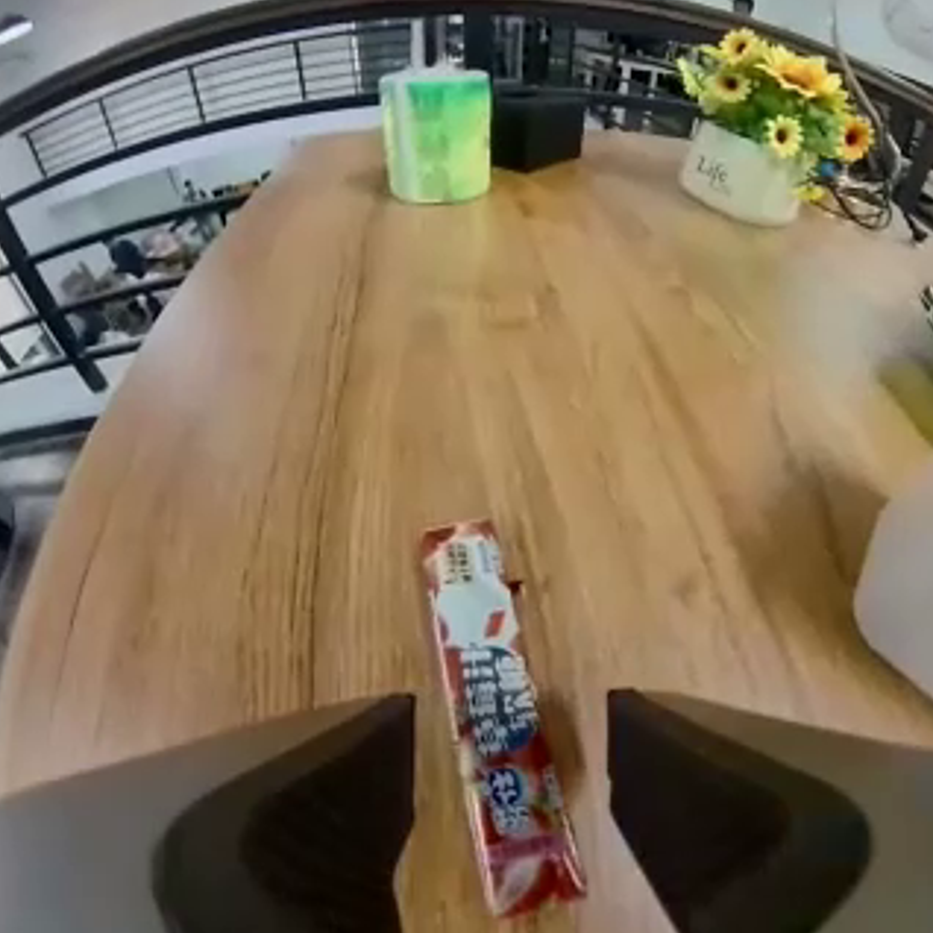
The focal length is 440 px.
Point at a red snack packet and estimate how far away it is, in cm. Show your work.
Position in the image: (497, 690)
Opposite edges: (455, 725), (536, 707)
Size in pixels = √((536 − 455)² + (725 − 707)²) = 83 px
Real size ≈ 2.4 cm
Depth = focal length × real size / size in pixels = 440 × 2.4 / 83 = 12.7 cm
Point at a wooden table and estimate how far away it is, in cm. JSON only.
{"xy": [729, 415], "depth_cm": 20.8}
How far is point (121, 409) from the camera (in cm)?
20.1
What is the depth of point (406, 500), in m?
0.174
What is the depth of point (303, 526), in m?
0.165
